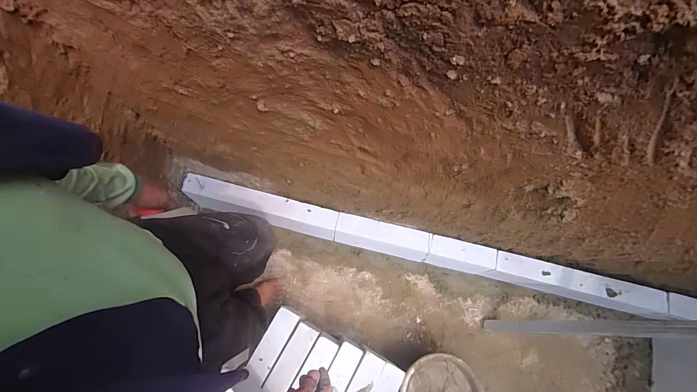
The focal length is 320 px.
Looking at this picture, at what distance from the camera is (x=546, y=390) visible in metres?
1.210

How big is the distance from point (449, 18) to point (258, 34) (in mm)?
273

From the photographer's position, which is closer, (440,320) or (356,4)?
(356,4)

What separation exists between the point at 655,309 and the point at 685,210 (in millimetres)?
707

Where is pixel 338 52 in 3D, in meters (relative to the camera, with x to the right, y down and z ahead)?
(-0.015, -0.213, 0.471)

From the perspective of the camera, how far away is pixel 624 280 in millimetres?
1131

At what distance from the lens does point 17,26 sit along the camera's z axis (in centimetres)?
57.6

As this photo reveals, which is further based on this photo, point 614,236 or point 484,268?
point 484,268

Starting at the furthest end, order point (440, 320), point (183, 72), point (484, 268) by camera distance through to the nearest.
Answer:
point (440, 320) > point (484, 268) > point (183, 72)

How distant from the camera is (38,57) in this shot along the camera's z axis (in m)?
0.628

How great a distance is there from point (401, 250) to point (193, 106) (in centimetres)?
86.7

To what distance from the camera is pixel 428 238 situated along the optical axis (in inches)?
46.01

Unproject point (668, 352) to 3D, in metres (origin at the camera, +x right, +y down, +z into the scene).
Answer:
(1.173, 0.575, 1.160)

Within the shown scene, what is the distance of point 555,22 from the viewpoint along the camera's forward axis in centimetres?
34.6

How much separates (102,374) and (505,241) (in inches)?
45.60

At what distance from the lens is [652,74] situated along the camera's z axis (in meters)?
0.388

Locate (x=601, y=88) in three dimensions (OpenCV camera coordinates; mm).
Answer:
(341, -144, 425)

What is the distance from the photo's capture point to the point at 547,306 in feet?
4.199

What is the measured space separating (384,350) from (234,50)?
3.778 ft

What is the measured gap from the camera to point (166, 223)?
1.877 feet

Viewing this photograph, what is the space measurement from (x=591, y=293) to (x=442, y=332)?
54.0 cm

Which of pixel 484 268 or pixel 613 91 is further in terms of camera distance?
pixel 484 268

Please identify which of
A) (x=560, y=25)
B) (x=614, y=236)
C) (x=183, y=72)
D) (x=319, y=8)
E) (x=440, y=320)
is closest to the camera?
(x=560, y=25)
